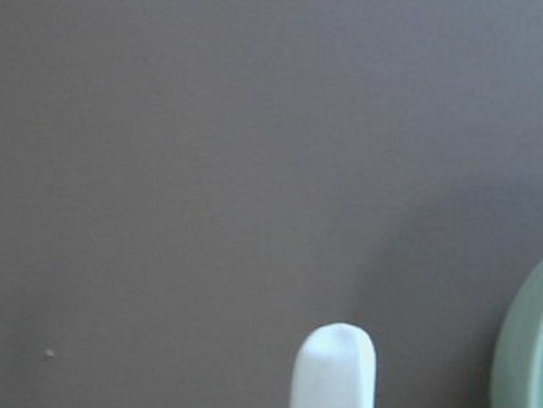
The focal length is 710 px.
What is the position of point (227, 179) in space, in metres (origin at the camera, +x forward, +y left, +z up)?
(0.249, 0.015, 0.009)

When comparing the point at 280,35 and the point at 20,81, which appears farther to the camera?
the point at 280,35

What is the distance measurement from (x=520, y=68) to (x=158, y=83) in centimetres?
14.8

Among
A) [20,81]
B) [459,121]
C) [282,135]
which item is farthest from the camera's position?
[459,121]

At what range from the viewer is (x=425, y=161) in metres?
0.272

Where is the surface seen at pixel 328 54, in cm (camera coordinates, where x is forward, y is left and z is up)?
(26.4, -2.1, 5.6)

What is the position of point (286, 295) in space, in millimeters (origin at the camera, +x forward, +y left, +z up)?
(251, -5, -32)

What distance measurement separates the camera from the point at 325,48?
0.264 m

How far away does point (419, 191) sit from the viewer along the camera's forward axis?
0.269m

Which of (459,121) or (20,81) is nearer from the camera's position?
(20,81)

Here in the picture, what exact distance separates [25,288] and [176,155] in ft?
0.215

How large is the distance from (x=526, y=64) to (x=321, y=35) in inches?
3.50

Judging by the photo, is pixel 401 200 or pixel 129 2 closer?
pixel 129 2

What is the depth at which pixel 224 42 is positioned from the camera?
0.832ft

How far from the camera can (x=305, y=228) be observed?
0.837ft

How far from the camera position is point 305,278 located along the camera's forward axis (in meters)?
0.253

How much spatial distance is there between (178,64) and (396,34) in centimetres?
8.7

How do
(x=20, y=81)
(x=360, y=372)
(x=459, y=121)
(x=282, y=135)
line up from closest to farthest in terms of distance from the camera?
(x=360, y=372), (x=20, y=81), (x=282, y=135), (x=459, y=121)

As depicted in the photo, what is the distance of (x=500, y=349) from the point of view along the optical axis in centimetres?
24.9

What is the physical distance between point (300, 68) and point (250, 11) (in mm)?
27

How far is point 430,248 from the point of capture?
0.880 ft

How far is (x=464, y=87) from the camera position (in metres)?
0.280

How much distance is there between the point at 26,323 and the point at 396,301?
129 millimetres
